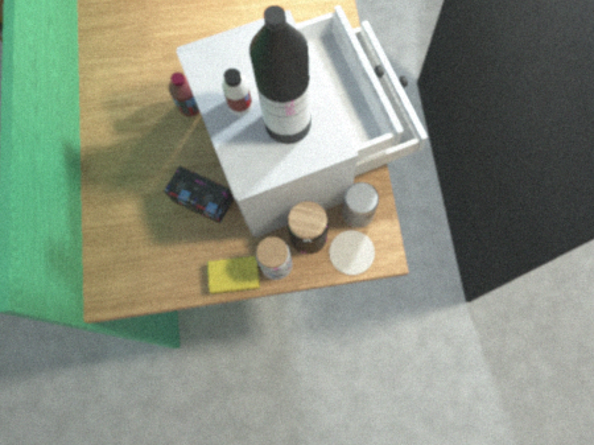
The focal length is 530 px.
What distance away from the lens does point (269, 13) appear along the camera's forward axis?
705 millimetres

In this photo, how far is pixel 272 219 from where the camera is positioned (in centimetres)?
113.9

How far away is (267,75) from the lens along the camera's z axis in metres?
0.77

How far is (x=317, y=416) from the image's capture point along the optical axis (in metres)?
1.86

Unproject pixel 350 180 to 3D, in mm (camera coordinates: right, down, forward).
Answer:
(112, -88, 1097)

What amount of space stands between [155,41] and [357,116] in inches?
23.67

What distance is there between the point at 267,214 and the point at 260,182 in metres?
0.14

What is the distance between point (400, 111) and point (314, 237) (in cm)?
33.3

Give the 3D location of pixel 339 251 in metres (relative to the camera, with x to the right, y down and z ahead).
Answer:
(0.097, 0.065, 1.189)

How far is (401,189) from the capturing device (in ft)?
6.84

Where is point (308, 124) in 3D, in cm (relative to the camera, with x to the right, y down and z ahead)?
(2.1, -17.7, 96.2)

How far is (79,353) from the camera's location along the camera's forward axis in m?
1.96

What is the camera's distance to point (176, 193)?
116.9 cm

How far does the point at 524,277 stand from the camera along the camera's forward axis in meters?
1.96

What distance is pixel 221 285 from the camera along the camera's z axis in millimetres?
1151

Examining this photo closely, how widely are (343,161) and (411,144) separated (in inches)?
7.75

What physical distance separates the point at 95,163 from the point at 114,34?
0.35 metres

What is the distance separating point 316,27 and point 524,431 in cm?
154.5
